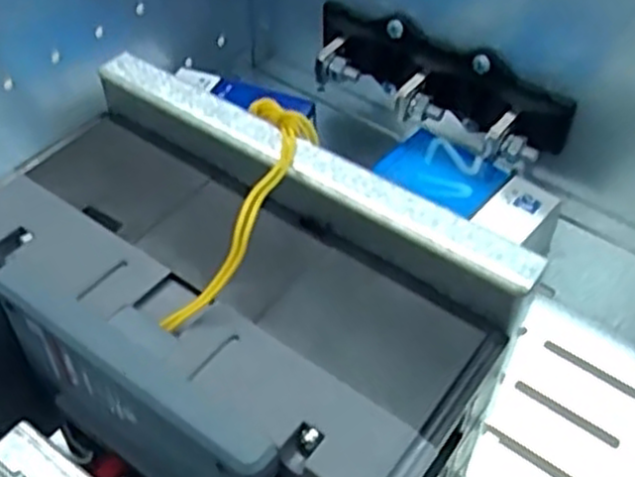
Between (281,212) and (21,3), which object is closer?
(281,212)

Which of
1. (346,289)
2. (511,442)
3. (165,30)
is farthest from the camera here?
(165,30)

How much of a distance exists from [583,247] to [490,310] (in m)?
0.216

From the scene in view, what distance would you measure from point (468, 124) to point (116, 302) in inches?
10.78

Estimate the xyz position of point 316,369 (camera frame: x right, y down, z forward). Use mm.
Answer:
(0, 35, 203)

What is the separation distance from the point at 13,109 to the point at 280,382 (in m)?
0.244

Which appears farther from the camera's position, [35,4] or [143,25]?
[143,25]

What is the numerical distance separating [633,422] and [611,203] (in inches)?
5.05

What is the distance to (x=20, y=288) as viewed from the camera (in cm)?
22.0

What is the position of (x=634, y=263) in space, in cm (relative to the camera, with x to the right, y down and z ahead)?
(16.6, 1.3, 39.9)

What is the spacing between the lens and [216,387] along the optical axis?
200 mm

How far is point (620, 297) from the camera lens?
0.383 m

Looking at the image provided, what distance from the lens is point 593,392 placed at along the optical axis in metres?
0.351

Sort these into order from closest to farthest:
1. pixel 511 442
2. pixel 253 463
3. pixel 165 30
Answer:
pixel 253 463, pixel 511 442, pixel 165 30

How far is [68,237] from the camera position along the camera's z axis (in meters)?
0.231

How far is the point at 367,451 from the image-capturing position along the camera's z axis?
0.188 meters

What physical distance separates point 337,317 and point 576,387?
0.184 m

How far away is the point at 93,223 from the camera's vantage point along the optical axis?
23.4 cm

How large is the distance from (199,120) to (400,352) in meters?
0.101

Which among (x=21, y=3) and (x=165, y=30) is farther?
(x=165, y=30)

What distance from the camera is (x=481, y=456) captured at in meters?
0.329

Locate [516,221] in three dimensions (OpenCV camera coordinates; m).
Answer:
(0.097, -0.008, 0.369)

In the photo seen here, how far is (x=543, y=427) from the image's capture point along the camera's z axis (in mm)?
340
